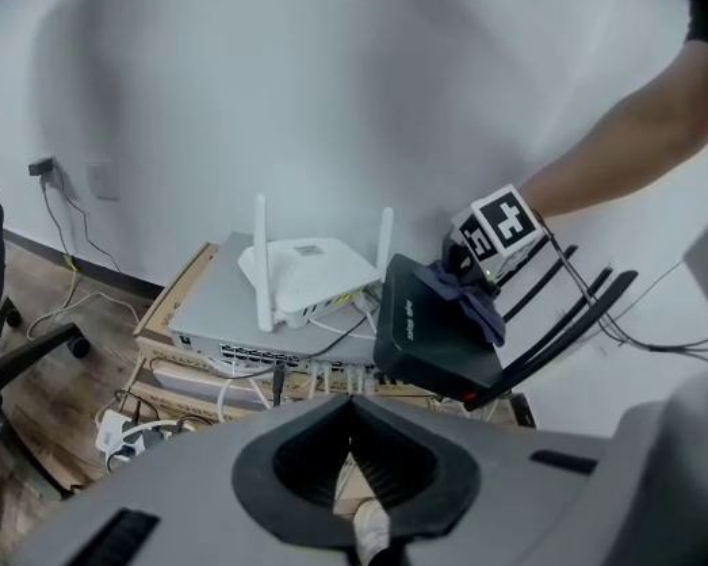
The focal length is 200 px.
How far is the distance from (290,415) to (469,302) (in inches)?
12.43

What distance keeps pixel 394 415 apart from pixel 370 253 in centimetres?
38.0

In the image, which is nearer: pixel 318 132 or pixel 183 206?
pixel 318 132

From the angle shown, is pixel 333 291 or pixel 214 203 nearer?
pixel 333 291

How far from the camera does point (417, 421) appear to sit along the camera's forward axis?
2.85 inches

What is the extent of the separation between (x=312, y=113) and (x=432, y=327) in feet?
1.17

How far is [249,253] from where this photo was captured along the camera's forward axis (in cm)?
23.9

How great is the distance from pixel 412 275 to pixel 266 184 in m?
0.30

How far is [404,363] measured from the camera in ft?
0.64

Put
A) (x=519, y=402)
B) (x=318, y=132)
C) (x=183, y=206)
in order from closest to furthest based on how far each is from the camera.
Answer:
(x=318, y=132) → (x=183, y=206) → (x=519, y=402)

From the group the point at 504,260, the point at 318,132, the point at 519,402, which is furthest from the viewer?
the point at 519,402

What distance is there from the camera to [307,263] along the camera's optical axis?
0.846ft

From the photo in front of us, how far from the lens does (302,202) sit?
1.180 feet

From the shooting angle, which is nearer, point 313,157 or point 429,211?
point 313,157

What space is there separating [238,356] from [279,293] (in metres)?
0.08

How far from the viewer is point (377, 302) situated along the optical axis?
28.5 cm

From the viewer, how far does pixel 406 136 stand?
11.58 inches

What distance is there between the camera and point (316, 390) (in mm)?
241

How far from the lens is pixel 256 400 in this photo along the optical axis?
260 millimetres

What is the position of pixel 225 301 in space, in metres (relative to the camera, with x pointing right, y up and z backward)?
(-0.145, -0.020, -0.207)

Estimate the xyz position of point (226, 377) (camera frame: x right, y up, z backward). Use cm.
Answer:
(-14.0, -10.3, -18.9)

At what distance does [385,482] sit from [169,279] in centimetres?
63.5

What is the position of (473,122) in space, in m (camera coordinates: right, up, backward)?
(0.202, 0.275, -0.271)
